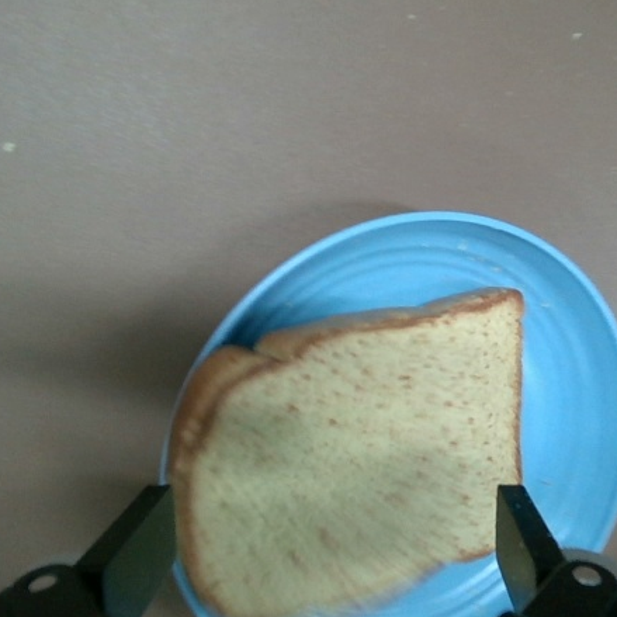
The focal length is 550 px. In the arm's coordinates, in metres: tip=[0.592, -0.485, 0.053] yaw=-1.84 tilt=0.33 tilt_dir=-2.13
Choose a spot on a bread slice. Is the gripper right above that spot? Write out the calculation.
Bread slice: at (343, 453)
Spot straight below the gripper: (320, 462)
Error right in the image ≈ 0.008 m
Error up in the image ≈ 0.002 m
Image right, in the arm's axes = (cos(yaw), sin(yaw)) = (cos(-1.84), sin(-1.84)) = (-0.266, -0.964)
Image up, in the arm's axes = (-sin(yaw), cos(yaw)) = (0.964, -0.266)
Move = error right · image right + error up · image up = 0.008 · (-0.266, -0.964) + 0.002 · (0.964, -0.266) = (0.000, -0.008) m
Target = tip + move = (0.592, -0.485) + (0.000, -0.008) = (0.592, -0.493) m
Length of the move = √(0.000² + (-0.008)²) = 0.008 m
Lined up (within 0.02 m)? 0.008 < 0.02, so yes
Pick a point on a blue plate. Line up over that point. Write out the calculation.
Blue plate: at (409, 259)
Spot straight below the gripper: (320, 462)
Error right in the image ≈ 0.044 m
Error up in the image ≈ 0.064 m
Image right, in the arm's axes = (cos(yaw), sin(yaw)) = (cos(-1.84), sin(-1.84)) = (-0.266, -0.964)
Image up, in the arm's axes = (-sin(yaw), cos(yaw)) = (0.964, -0.266)
Move = error right · image right + error up · image up = 0.044 · (-0.266, -0.964) + 0.064 · (0.964, -0.266) = (0.050, -0.059) m
Target = tip + move = (0.592, -0.485) + (0.050, -0.059) = (0.642, -0.544) m
Length of the move = √(0.050² + (-0.059)²) = 0.077 m
Already lined up (within 0.02 m)? 0.077 ≥ 0.02, so no
